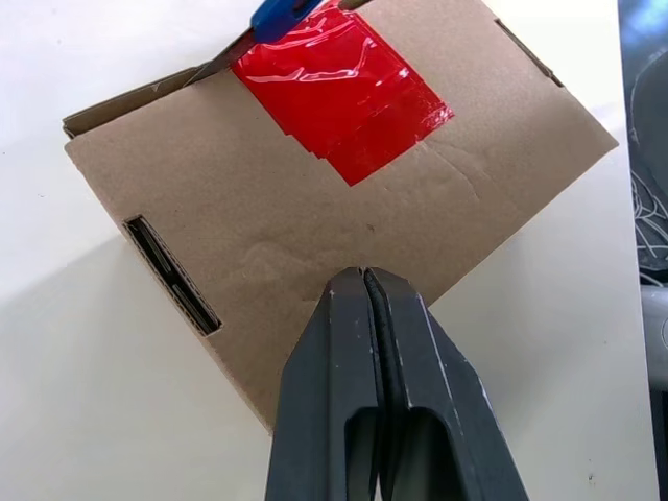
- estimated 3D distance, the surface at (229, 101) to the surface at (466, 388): 9.7 cm
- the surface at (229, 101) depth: 11.6 cm
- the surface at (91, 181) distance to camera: 10.1 cm
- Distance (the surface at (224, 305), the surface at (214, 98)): 5.9 cm
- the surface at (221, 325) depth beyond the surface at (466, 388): 3.4 cm
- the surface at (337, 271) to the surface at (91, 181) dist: 6.5 cm
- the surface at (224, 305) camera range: 9.6 cm
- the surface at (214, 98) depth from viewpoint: 11.5 cm
